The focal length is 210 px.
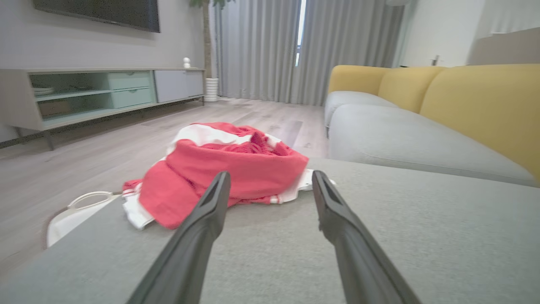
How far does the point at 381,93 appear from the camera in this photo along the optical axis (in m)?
2.425

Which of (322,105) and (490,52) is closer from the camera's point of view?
(490,52)

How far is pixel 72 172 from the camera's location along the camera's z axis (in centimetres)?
109.4

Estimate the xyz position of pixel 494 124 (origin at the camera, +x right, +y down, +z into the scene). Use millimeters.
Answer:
(921, -148, 801)

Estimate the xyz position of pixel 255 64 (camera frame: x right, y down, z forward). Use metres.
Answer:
(-0.265, -1.712, 3.644)

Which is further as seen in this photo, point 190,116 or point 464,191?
point 190,116

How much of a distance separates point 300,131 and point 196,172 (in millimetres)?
1851

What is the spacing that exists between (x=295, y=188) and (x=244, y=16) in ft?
13.033

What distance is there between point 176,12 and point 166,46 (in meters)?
0.485

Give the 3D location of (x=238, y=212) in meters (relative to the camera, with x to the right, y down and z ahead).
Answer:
(-0.042, 0.070, 0.279)

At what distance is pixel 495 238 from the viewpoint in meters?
0.243

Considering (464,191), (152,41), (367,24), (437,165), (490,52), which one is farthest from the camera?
(367,24)

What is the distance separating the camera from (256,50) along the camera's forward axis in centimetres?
355.5

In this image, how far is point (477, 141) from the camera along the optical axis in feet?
2.875

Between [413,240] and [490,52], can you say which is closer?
[413,240]

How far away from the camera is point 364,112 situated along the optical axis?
3.772ft

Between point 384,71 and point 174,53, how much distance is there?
2681mm

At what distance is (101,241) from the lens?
236mm

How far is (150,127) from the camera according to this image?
188.2 centimetres

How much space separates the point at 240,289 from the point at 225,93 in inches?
160.83

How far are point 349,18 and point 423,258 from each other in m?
3.807

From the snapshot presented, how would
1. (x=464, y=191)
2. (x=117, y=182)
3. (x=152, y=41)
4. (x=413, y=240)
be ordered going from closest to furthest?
(x=413, y=240), (x=464, y=191), (x=117, y=182), (x=152, y=41)

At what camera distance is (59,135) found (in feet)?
5.075
